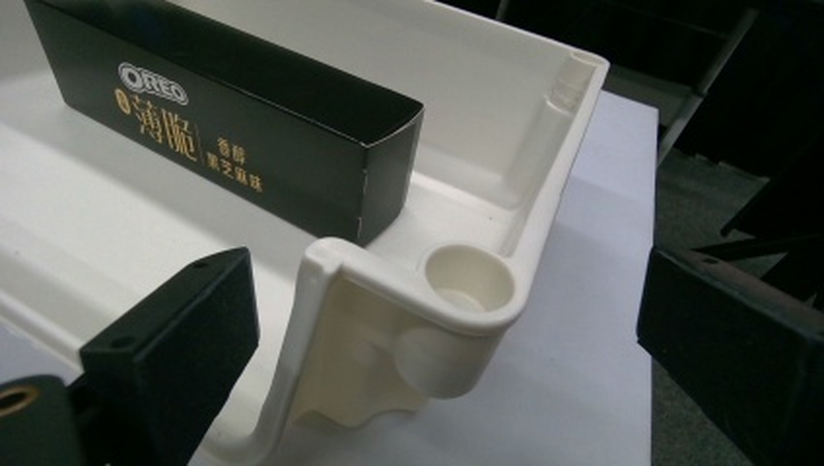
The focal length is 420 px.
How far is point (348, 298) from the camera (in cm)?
7.8
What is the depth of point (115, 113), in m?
0.206
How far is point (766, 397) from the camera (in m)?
0.063
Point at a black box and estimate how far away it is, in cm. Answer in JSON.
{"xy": [234, 125], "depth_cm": 17.0}
